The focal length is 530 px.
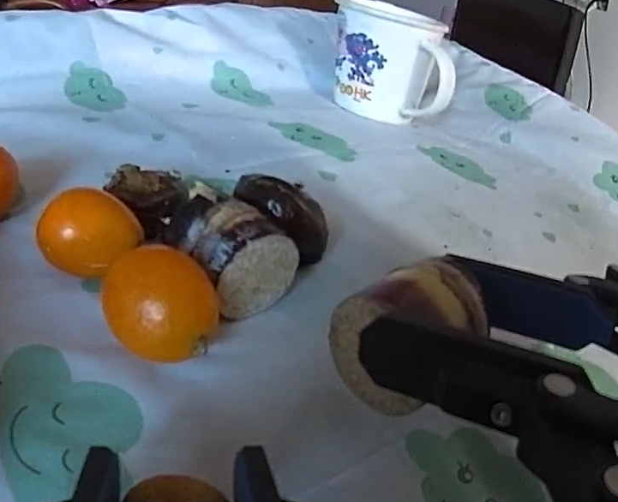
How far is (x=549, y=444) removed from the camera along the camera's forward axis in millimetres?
84

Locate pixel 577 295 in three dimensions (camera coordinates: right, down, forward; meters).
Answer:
(0.079, 0.010, 0.137)

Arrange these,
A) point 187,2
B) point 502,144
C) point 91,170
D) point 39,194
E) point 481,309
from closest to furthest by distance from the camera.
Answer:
point 481,309 < point 39,194 < point 91,170 < point 502,144 < point 187,2

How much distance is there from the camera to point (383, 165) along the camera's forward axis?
1.148ft

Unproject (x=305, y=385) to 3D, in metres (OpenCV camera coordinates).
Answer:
(0.000, 0.045, 0.171)

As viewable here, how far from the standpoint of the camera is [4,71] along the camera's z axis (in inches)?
13.11

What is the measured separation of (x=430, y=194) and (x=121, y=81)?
249 millimetres

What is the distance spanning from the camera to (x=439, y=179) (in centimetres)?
35.8

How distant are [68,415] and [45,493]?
0.091ft

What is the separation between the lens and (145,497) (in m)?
0.10

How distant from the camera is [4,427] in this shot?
12.7 centimetres

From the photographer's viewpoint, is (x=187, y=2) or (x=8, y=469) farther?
(x=187, y=2)

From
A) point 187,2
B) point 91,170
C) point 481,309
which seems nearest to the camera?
point 481,309

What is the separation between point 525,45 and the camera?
5.010 feet

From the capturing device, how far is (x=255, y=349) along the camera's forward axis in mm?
180

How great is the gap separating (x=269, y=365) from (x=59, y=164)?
176 millimetres

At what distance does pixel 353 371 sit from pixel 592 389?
6.1 centimetres

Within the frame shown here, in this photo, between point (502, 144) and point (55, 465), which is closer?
point (55, 465)

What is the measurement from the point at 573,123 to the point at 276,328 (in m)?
0.41

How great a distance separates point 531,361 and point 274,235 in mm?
104

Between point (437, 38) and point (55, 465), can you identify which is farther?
point (437, 38)

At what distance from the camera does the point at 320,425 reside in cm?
15.9

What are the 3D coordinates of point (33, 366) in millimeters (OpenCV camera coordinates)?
(-88, 36, 149)
